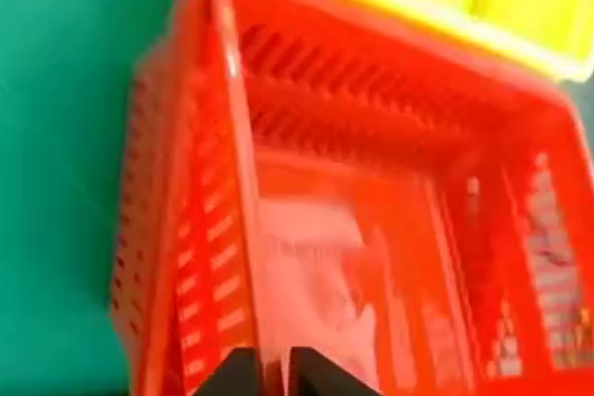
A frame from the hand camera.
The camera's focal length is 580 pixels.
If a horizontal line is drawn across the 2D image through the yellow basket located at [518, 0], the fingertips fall below it.
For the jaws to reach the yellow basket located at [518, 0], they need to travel 10.9 cm to the right, 7.7 cm up and 15.3 cm forward.
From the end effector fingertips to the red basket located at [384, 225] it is 12.6 cm.
